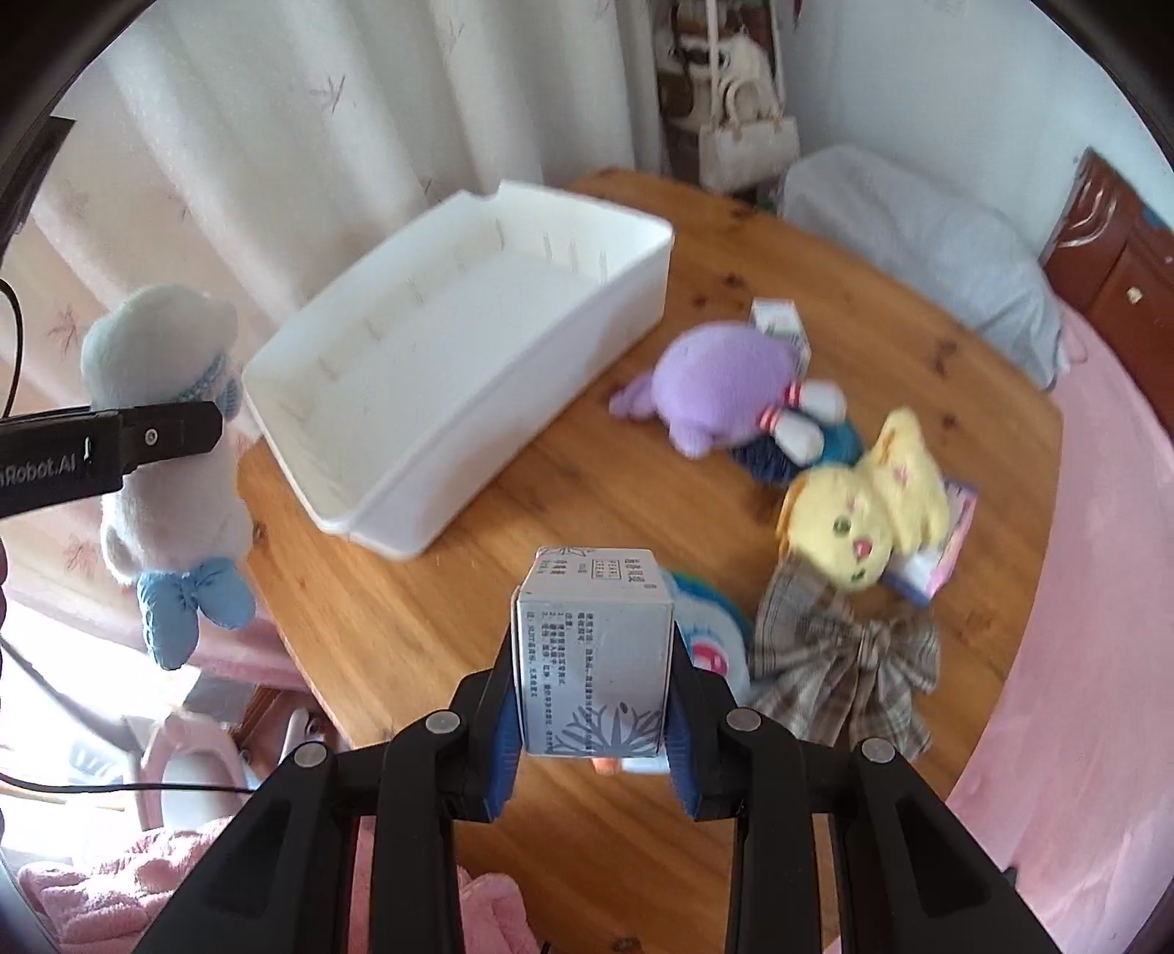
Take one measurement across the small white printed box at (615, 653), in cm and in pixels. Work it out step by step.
True size ≈ 3.2 cm
Endpoints: (514, 651), (671, 655)
Apparent size = √((671 − 514)² + (655 − 651)²) = 157 px
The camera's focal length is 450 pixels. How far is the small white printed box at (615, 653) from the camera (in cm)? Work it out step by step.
Depth = focal length × true size ÷ apparent size = 450 × 3.2 ÷ 157 = 9.2 cm
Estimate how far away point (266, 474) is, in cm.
30.1
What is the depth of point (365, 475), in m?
0.321
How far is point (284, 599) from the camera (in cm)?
28.5
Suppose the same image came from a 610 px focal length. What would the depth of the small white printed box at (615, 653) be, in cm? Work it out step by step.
Depth = focal length × true size ÷ apparent size = 610 × 3.2 ÷ 157 = 12.4 cm
